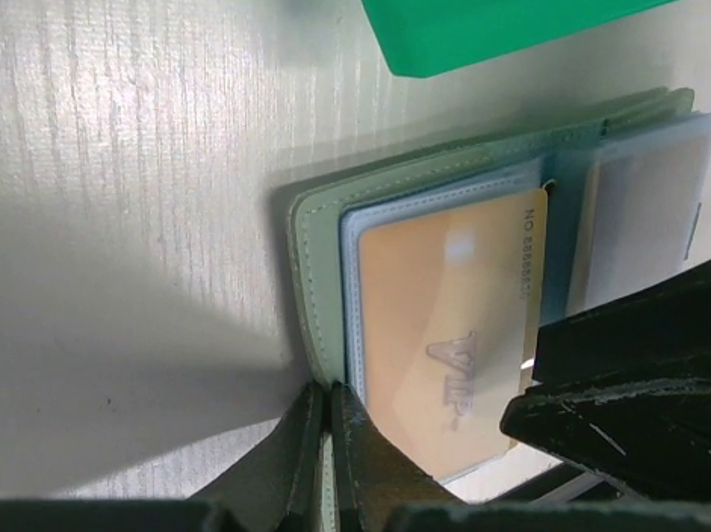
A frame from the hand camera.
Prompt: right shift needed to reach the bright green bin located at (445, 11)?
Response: Yes.

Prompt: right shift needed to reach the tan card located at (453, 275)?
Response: Yes.

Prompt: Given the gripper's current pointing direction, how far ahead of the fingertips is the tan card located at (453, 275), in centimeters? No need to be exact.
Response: 2 centimeters.

